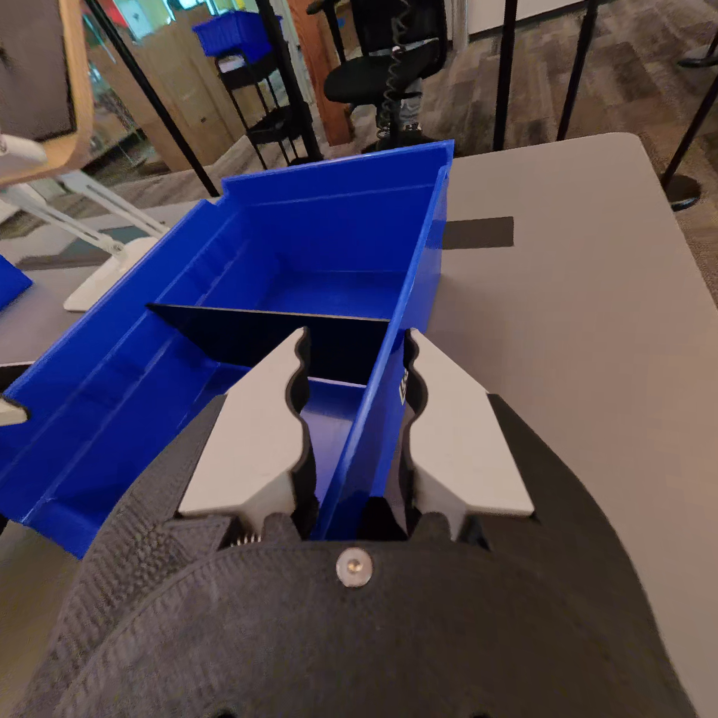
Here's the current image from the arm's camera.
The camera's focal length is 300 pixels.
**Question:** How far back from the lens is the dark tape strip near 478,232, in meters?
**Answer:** 0.30 meters.

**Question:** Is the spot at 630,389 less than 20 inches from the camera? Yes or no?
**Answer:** Yes.

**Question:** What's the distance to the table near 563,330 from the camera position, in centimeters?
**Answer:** 21 centimeters.

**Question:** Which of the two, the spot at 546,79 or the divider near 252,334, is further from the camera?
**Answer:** The spot at 546,79.

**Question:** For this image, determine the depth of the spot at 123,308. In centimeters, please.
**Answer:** 21 centimeters.

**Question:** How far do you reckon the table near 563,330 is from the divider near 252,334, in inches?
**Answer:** 9 inches.

